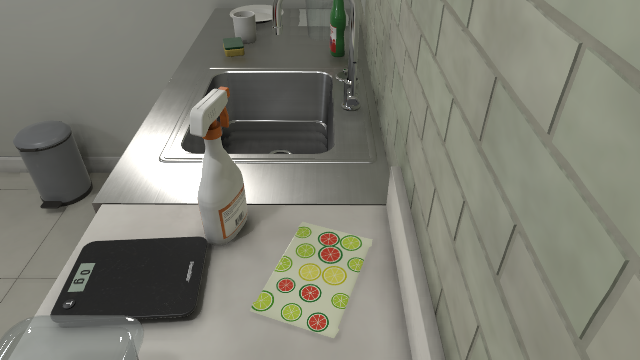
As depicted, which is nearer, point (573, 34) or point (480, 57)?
point (573, 34)

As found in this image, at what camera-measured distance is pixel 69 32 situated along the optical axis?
2.041 m

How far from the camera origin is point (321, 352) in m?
0.650

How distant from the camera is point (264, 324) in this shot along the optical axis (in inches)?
27.05

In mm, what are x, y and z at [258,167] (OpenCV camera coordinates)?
(-139, -28, 1013)

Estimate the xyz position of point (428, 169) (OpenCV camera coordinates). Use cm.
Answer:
(15.3, -1.5, 63.1)

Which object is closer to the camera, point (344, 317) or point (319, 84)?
point (344, 317)

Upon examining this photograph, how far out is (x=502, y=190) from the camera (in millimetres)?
375

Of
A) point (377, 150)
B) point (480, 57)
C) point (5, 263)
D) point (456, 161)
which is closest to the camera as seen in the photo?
point (480, 57)

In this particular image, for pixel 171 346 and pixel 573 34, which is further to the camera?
pixel 171 346

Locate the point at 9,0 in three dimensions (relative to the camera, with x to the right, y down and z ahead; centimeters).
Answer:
(-135.8, -78.5, 195.7)

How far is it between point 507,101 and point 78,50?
2.220 m

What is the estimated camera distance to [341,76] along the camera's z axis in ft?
4.509

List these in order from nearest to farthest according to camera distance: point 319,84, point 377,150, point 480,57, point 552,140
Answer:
point 552,140, point 480,57, point 377,150, point 319,84

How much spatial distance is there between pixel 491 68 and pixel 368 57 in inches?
43.56

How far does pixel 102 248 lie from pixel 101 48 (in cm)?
161.9

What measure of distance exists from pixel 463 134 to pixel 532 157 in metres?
0.159

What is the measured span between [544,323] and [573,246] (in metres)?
0.066

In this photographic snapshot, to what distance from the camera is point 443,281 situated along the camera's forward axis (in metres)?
0.550

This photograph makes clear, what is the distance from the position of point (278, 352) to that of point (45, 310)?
1.249ft

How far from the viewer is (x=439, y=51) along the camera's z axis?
22.58 inches

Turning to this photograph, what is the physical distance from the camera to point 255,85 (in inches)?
56.95

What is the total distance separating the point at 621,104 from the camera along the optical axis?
224 millimetres
